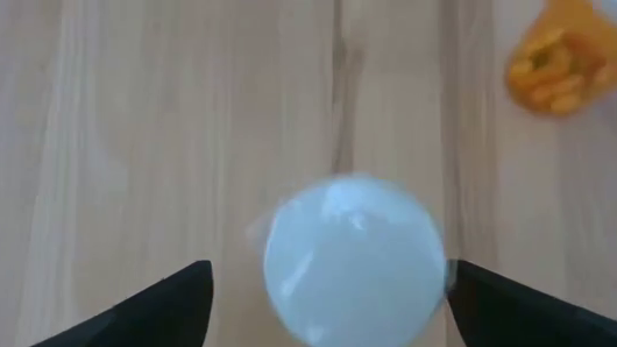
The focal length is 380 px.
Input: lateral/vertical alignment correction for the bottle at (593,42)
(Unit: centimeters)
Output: 8.1 cm right; 6.6 cm up.
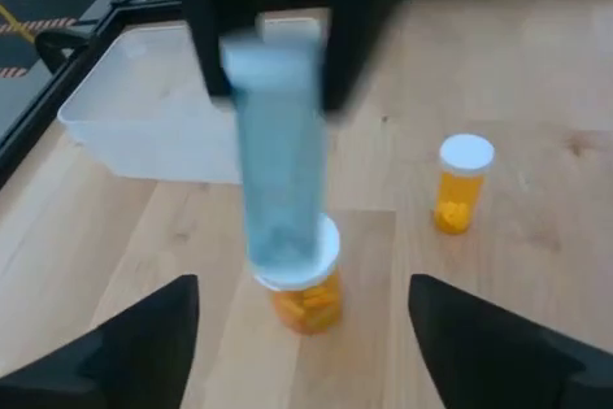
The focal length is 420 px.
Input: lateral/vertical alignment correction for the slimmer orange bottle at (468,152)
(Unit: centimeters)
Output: 9.4 cm right; 1.5 cm up.
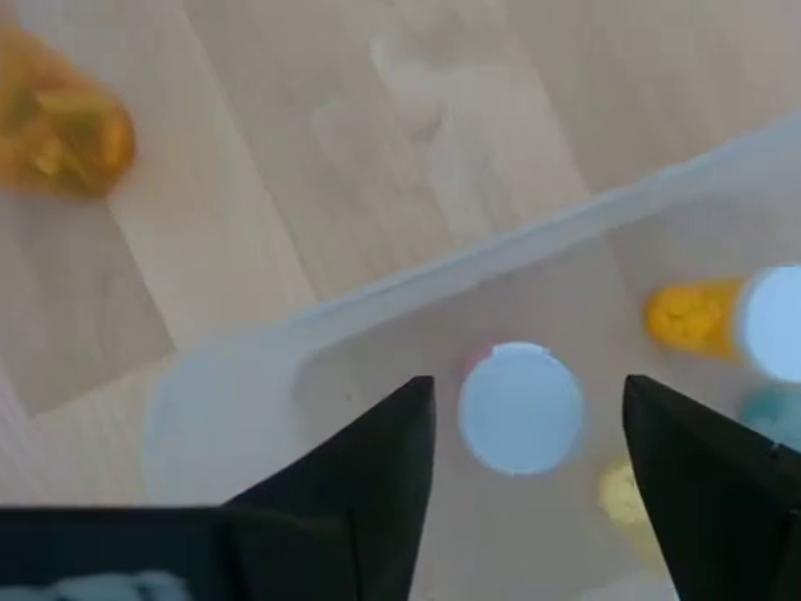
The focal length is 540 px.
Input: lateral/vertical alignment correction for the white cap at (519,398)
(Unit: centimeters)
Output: 0.2 cm left; 0.2 cm down.
